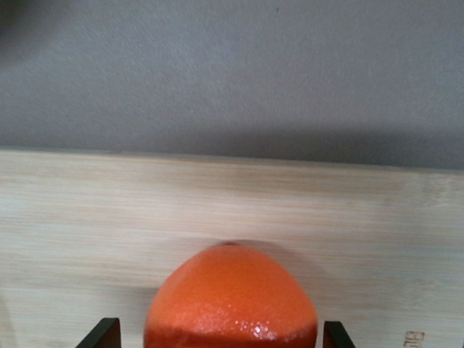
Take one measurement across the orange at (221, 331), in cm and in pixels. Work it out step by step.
Physical span ≈ 6.8 cm
Edges: (145, 331), (316, 331)
Apparent span = 316 - 145 = 171 px
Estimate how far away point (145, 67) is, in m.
0.164
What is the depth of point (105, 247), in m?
0.174
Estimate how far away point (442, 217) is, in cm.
16.5
